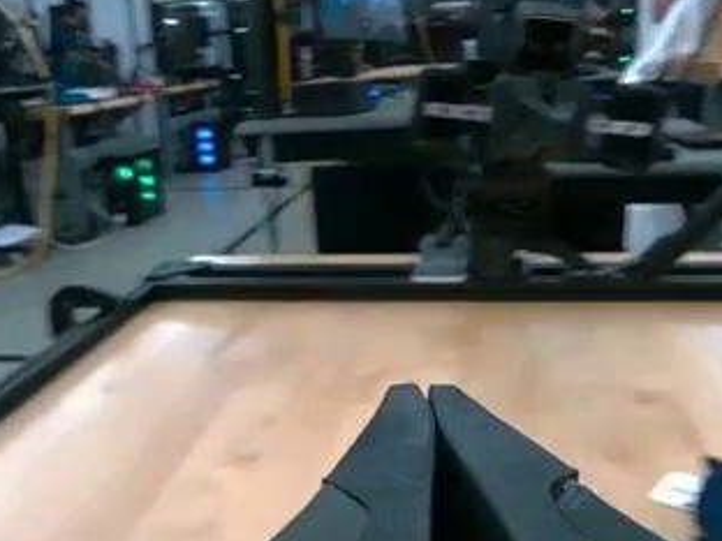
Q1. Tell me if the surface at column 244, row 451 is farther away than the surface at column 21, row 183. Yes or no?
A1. no

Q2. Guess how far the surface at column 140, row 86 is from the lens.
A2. about 205.5 inches

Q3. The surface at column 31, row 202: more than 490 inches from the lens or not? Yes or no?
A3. no

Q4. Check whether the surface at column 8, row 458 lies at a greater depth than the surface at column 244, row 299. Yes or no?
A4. no

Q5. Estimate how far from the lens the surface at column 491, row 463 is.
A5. about 3.1 inches

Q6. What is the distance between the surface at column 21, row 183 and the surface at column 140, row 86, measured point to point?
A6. about 40.5 inches

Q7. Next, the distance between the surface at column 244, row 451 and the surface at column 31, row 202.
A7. about 201.0 inches

